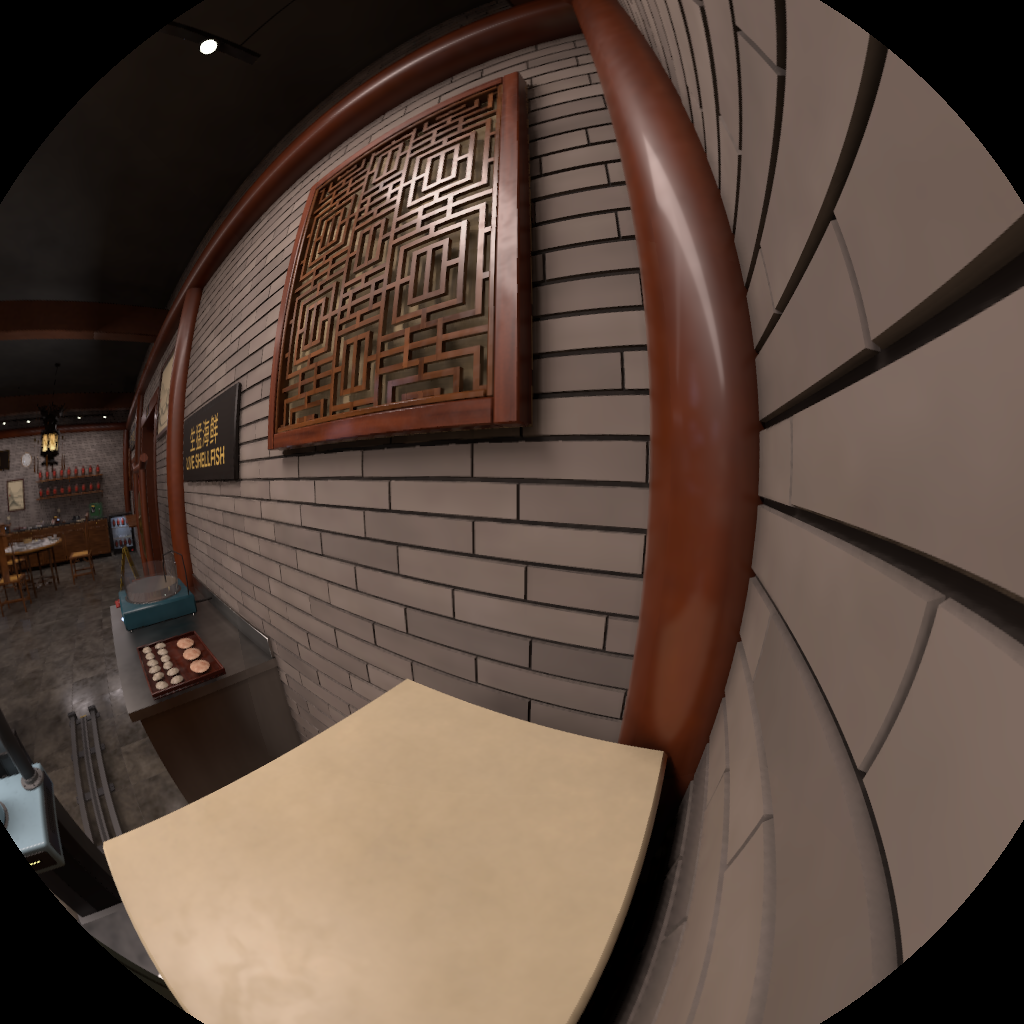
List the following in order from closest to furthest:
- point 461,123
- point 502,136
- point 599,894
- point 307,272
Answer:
point 599,894, point 502,136, point 461,123, point 307,272

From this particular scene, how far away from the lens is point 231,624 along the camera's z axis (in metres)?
1.22

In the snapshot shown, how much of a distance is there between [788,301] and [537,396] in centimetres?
39.1

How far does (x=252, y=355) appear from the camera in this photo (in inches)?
36.47

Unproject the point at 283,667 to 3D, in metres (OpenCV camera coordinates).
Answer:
(-0.818, 0.557, 1.026)

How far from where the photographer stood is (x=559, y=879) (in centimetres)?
16.2

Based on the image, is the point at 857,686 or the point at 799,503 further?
the point at 799,503

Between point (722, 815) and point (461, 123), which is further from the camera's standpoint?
point (461, 123)

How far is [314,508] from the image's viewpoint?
2.576ft

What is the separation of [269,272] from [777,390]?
147.2cm

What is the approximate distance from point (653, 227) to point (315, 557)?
92.9cm

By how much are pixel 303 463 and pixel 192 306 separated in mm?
1923

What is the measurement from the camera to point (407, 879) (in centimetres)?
15.6

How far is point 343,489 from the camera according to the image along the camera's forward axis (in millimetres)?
722

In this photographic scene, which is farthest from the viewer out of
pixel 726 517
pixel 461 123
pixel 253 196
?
pixel 253 196

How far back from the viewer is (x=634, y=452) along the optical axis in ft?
1.49

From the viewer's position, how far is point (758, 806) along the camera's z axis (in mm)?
105

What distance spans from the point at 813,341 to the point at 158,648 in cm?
179.5

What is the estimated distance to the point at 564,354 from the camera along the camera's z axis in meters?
0.48

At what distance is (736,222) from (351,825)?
62.0 centimetres

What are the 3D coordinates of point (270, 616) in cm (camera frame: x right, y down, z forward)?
(-82.5, 35.7, 100.2)

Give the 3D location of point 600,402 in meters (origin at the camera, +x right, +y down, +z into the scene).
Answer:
(0.120, -0.149, 0.464)
